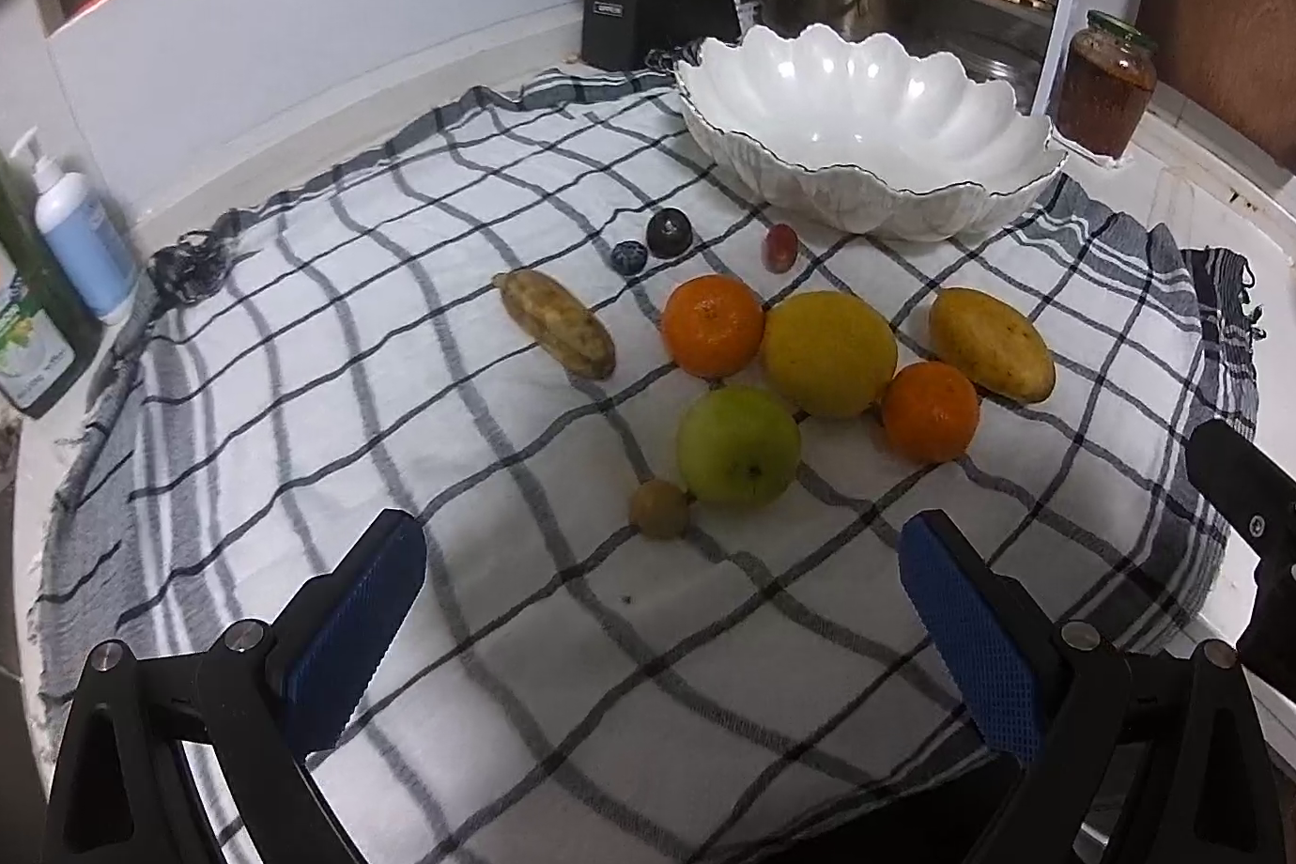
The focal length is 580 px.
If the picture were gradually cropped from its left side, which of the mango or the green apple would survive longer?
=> the mango
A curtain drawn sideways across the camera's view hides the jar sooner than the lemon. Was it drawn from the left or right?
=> right
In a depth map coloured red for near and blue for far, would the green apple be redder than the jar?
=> yes
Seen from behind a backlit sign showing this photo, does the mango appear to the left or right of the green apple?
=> left
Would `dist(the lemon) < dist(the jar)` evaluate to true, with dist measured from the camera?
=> yes
